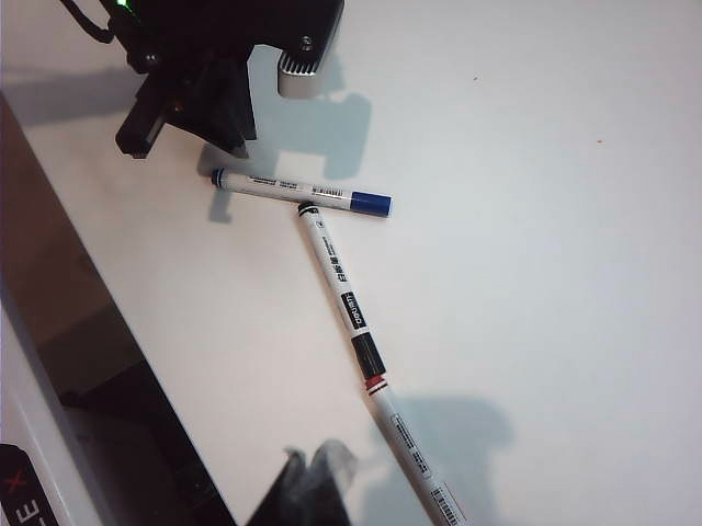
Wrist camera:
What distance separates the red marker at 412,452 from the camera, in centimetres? 33.7 centimetres
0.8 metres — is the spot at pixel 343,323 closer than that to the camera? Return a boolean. True
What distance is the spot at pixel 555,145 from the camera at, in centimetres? 42.3 centimetres
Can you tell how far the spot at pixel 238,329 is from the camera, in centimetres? 37.5 centimetres
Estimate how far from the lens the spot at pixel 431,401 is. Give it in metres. 0.361 metres
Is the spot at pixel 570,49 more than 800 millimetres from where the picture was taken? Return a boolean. False
